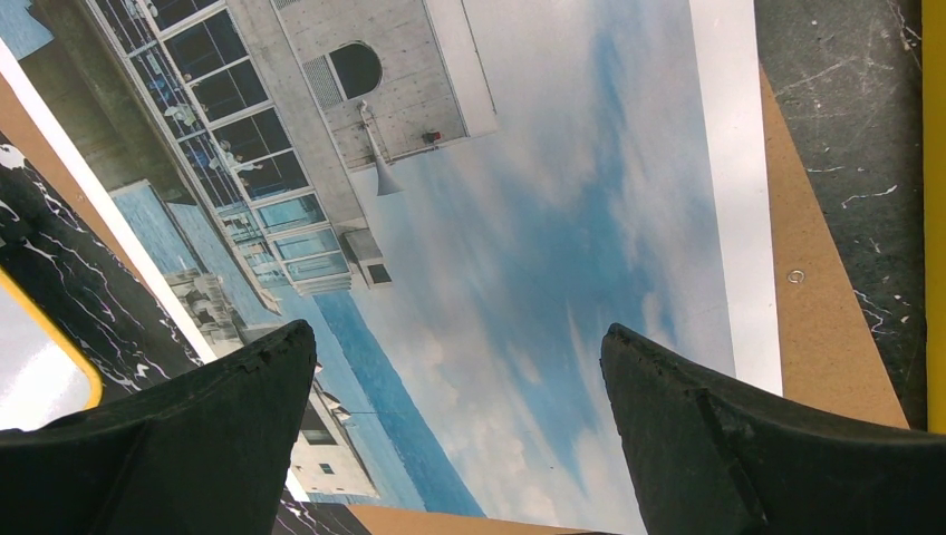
Tell me which way, left or right, the TCP should go for the yellow bar located at (28, 301). Tell me briefly. -> Left, that's it.
The gripper tips — how far from the pane located at (329, 264)? Use mm. Roughly is fine. Tell me briefly. -> Estimated at 92 mm.
Report the distance the yellow bar located at (28, 301) lies ahead of the fingertips along the gripper's heading. Use mm. Roughly is fine. Tell me briefly. -> 91 mm more.
